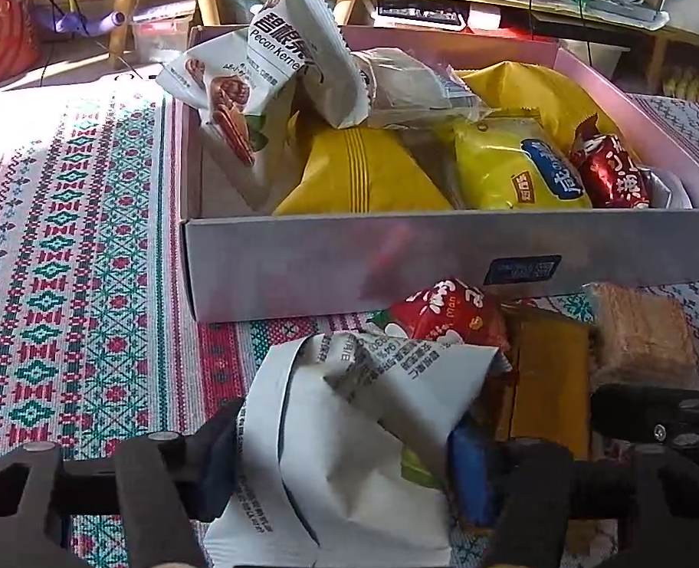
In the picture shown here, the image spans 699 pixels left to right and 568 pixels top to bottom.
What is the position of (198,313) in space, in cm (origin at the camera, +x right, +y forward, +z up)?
(-5.1, 19.1, -1.0)

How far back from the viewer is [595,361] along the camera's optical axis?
18.8 centimetres

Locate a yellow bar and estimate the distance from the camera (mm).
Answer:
(545,376), 168 mm

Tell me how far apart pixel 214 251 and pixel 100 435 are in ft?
0.224

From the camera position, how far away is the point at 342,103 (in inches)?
8.34

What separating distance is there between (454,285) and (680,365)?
91 millimetres

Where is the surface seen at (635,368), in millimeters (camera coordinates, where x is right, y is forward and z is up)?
(98, 178, -29)

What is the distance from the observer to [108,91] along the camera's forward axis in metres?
0.315

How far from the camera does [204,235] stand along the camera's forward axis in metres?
0.168

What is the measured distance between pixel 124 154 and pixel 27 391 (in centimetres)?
14.6

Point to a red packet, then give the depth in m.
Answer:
(448, 312), 0.161 m

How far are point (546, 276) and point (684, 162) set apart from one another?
11.9 centimetres

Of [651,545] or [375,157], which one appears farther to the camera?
[375,157]

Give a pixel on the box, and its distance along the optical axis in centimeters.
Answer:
(438, 254), 19.2 centimeters

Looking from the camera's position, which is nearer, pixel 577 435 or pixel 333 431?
pixel 333 431

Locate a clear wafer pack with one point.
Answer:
(640, 339)

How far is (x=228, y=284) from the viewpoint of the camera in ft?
0.605

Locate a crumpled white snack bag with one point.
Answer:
(345, 445)

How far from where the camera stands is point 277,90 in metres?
0.192

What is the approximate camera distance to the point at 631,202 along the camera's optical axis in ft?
0.742

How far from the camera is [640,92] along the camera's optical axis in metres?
1.244

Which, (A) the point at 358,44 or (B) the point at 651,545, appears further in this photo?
(A) the point at 358,44
